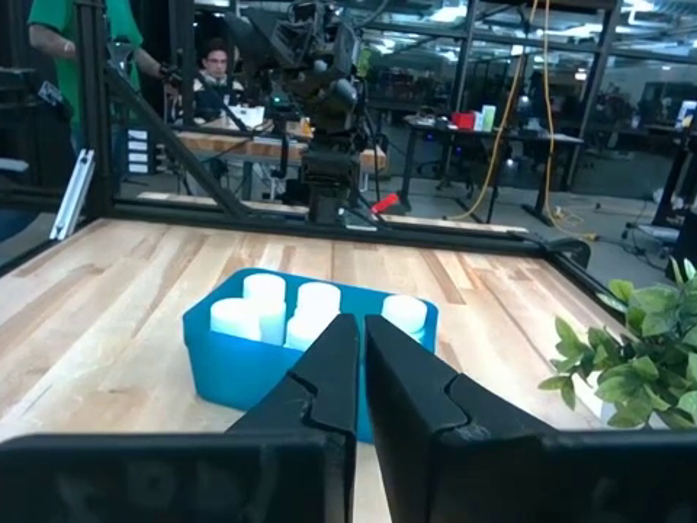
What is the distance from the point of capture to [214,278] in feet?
1.891

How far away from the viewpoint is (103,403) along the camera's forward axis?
342 mm

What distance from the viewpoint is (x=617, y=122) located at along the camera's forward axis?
4164mm

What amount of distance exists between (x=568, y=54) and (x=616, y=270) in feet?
6.894

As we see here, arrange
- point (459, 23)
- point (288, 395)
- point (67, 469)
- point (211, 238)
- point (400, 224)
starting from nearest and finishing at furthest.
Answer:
point (67, 469) → point (288, 395) → point (211, 238) → point (400, 224) → point (459, 23)

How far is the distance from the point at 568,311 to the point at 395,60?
3.860 m

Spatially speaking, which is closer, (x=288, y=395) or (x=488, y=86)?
(x=288, y=395)

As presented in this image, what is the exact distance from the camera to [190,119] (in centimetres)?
181.7

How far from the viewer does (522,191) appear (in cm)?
438.4

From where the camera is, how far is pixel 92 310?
1.539 ft

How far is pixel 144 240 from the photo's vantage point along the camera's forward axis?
2.219 feet

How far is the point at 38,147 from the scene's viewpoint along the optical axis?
2517mm

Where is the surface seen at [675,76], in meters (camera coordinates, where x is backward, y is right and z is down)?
(-3.941, 2.670, -1.513)

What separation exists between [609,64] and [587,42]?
10.48 inches

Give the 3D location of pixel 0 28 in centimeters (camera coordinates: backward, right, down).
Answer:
(-286.5, -222.3, -149.0)

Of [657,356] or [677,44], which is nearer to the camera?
[657,356]

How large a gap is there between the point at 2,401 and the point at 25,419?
1.26 inches

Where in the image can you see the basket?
[282,366]
